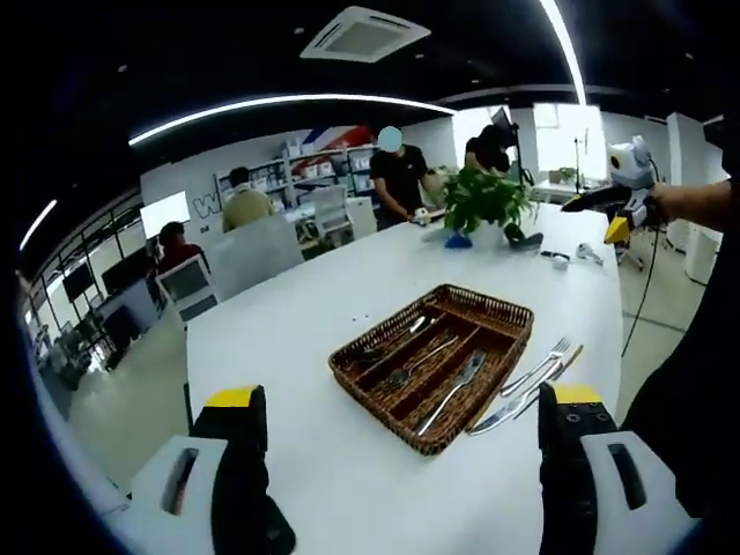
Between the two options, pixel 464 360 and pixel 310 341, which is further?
pixel 310 341

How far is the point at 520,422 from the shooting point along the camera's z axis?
0.952 ft

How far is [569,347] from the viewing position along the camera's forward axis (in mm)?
394

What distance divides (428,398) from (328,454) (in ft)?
0.60

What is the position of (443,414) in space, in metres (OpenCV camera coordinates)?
(0.076, 0.199, 0.333)

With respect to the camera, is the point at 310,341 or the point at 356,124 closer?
the point at 310,341

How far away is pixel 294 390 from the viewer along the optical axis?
41.4cm

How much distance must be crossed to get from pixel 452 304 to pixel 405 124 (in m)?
6.92

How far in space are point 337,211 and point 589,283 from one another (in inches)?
103.43

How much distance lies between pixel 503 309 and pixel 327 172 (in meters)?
5.19

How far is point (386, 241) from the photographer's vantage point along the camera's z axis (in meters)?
1.17

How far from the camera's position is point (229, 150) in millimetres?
3508

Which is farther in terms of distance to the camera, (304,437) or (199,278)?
(199,278)

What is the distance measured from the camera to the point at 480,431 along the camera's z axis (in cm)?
29.5

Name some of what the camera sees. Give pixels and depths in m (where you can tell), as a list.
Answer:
- fork [400, 377]: 0.414 m
- white table [289, 312]: 0.687 m
- wicker cutlery tray [509, 330]

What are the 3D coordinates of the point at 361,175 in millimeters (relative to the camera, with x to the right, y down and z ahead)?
(-720, -2439, 5003)

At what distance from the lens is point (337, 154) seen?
184.03 inches

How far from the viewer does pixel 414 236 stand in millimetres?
1181
